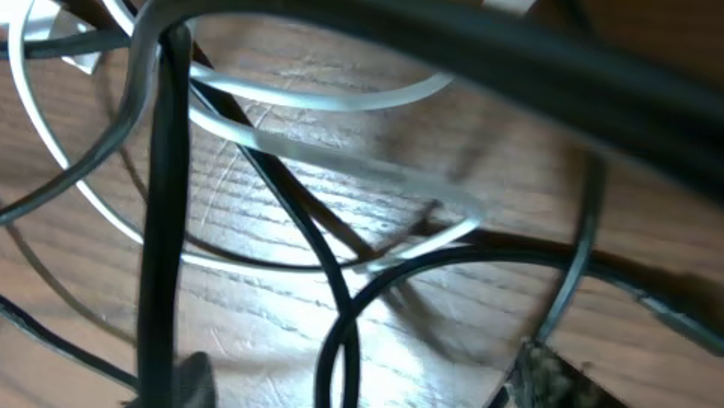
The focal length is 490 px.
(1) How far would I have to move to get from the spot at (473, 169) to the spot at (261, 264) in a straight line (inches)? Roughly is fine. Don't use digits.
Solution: Three inches.
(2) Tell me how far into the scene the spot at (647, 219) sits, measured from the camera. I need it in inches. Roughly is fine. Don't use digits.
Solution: Five inches.
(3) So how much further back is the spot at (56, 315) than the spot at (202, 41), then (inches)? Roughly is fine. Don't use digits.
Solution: Two inches.
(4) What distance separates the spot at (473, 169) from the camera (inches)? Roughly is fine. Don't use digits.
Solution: Five inches.
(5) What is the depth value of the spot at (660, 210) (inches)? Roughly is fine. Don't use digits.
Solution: Five inches.
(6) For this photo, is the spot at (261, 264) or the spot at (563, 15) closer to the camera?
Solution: The spot at (563, 15).
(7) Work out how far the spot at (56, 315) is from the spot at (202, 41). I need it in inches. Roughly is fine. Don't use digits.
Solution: Five inches.
